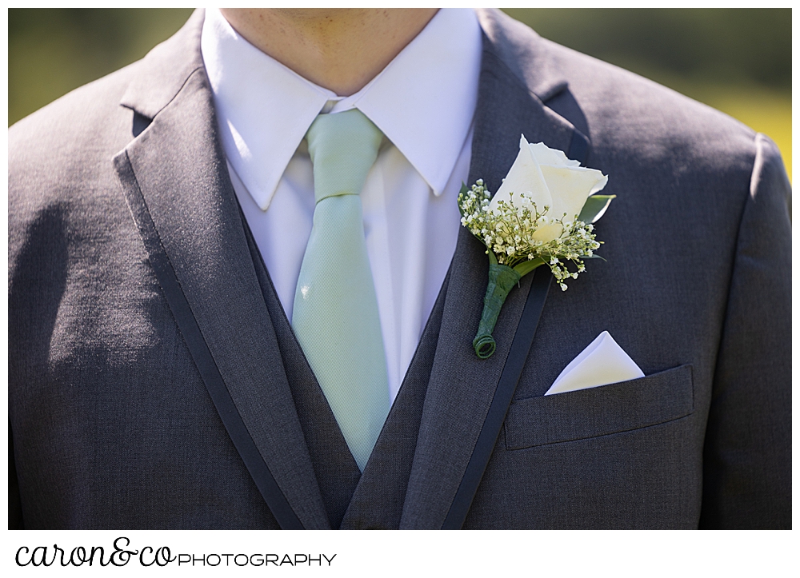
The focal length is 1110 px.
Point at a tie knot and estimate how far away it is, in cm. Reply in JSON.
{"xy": [342, 152], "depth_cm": 65.3}
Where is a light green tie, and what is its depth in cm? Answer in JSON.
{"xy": [343, 285], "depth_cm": 63.1}
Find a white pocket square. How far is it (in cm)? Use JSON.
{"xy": [596, 367], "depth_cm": 62.0}
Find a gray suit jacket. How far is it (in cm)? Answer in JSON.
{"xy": [255, 385], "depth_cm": 60.5}
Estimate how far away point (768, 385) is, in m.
0.66
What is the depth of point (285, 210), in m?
0.65
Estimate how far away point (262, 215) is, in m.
0.65
